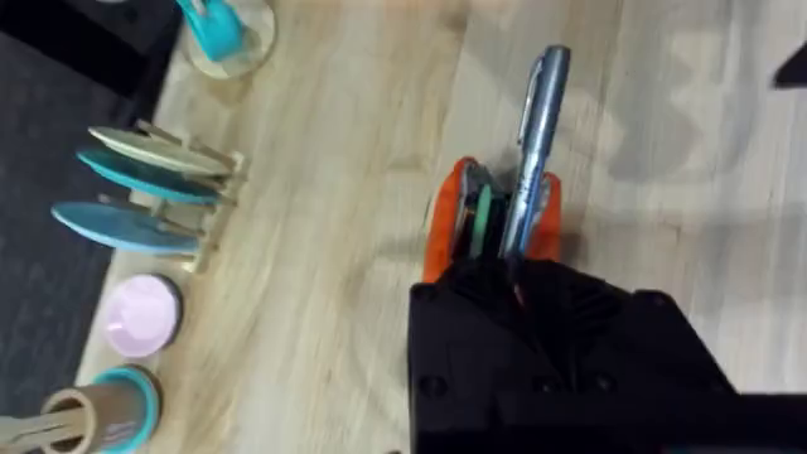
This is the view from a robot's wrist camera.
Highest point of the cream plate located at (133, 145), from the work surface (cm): 11.8
